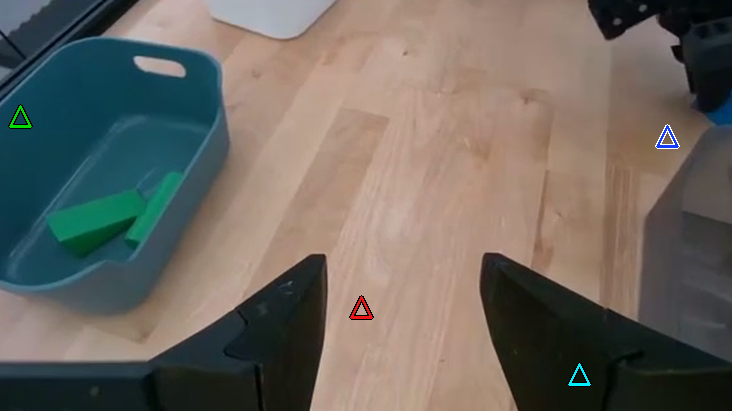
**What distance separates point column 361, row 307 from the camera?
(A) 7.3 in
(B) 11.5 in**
B

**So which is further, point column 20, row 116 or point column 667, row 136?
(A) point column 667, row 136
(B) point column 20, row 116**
A

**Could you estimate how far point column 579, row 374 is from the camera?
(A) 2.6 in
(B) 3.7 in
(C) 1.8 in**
A

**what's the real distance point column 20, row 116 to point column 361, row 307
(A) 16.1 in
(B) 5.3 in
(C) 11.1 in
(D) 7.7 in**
C

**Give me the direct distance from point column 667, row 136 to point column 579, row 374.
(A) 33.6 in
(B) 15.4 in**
B

